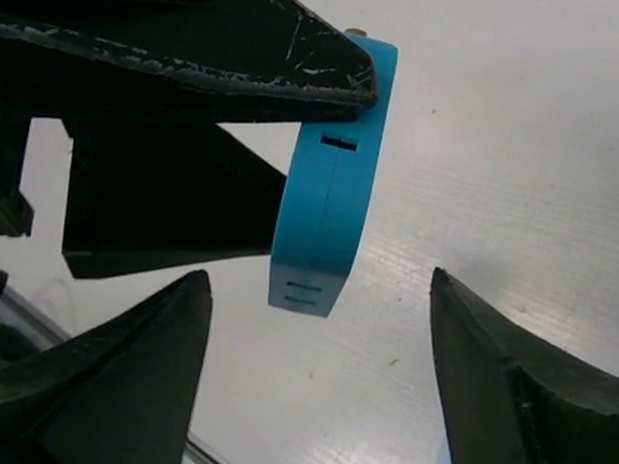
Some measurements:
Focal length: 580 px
Camera-to-pixel x=428, y=159 range?
40.0 cm
Can you tell how far pixel x=616, y=397 is from the camera?
7.1 cm
Compute the depth of pixel x=263, y=426 in camera coordinates.
38.6 cm
